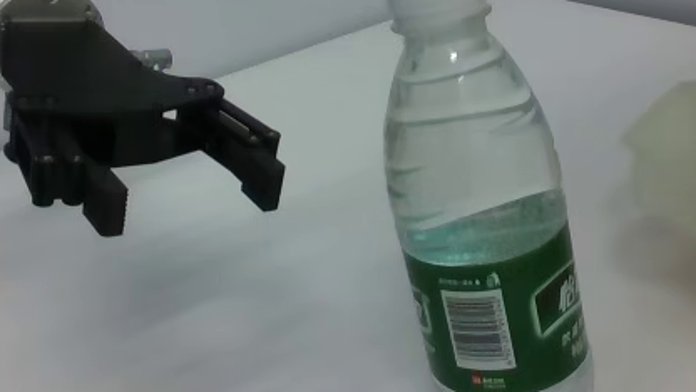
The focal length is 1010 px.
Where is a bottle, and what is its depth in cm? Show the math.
Location: (472, 168)
Opposite edges: (395, 221), (561, 188)
Apparent span = √((561 - 395)² + (221 - 188)²) = 169 px
Actual span ≈ 5.7 cm
Distance from the camera = focal length · actual span / apparent span = 1010 · 5.7 / 169 = 34.1 cm
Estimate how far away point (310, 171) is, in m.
0.672
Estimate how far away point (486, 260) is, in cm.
33.6
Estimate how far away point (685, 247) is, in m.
0.478
